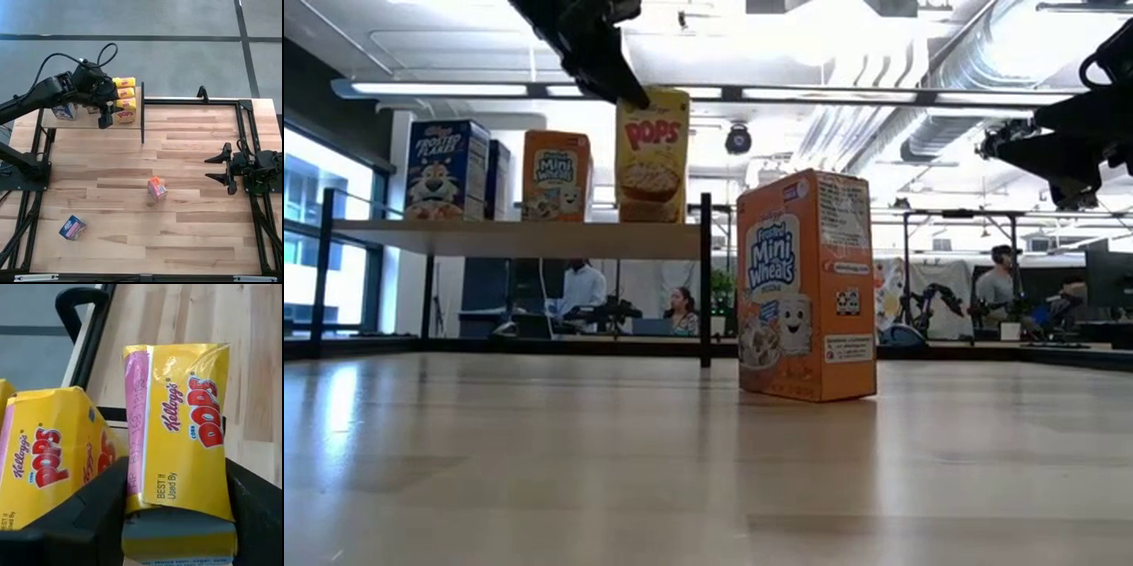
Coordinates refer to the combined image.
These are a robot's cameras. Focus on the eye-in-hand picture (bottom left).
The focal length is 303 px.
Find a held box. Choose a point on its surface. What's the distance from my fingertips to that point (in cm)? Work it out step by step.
Where the fingertips would meet: pixel (176, 471), depth ≈ 11.0 cm
Held box: pixel (181, 472), depth ≈ 8.2 cm
Forward = object depth - fingertip depth = 8.2 - 11.0 = -2.8 cm
Right of the fingertips ≈ -0.1 cm
Down from the fingertips ≈ -0.5 cm
Distance = sqrt(forward^2 + right^2 + down^2) = sqrt((-2.8)^2 + (-0.1)^2 + (-0.5)^2) = 2.8 cm
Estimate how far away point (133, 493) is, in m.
0.083
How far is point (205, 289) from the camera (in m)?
0.533
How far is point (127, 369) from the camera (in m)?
0.111
